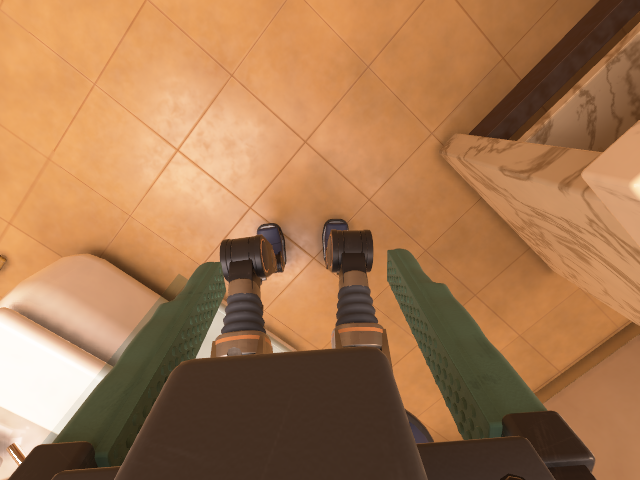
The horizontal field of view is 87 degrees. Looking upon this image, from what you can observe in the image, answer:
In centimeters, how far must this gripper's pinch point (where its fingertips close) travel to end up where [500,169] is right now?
82.0

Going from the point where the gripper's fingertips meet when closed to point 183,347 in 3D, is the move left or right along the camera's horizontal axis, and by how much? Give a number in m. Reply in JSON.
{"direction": "left", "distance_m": 0.038}

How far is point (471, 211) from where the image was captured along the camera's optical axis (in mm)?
1309

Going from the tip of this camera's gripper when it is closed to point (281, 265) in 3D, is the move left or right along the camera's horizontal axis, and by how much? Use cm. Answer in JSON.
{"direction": "left", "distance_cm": 13.2}

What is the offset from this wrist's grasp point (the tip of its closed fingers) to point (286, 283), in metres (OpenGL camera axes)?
(-0.131, -0.165, -1.224)

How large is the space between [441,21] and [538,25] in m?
0.320

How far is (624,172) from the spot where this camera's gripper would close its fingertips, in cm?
41.4

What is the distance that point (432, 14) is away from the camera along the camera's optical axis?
107.2 centimetres

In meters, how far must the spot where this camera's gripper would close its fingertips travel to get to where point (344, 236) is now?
0.681

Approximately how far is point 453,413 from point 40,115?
4.948ft

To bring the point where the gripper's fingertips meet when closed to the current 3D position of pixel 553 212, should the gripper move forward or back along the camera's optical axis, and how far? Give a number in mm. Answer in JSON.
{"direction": "forward", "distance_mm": 607}

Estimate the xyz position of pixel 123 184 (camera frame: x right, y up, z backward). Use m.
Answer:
(-0.717, 0.202, -1.227)

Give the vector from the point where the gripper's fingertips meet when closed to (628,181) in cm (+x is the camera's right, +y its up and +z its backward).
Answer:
(34.2, 7.9, -19.7)

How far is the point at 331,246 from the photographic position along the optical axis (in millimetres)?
845

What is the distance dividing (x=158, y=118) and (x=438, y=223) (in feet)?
3.579

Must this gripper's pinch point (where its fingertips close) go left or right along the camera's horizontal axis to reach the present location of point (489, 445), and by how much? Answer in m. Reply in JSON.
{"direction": "right", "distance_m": 0.036}

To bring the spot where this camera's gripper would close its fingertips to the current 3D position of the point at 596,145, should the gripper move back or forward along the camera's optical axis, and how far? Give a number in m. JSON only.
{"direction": "forward", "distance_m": 0.690}

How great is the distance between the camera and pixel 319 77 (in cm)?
112.5

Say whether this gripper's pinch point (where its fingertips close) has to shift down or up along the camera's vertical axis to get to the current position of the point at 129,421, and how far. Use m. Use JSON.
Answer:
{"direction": "down", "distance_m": 0.028}

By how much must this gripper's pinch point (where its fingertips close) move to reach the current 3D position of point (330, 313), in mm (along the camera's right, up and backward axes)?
(52, -301, -1281)
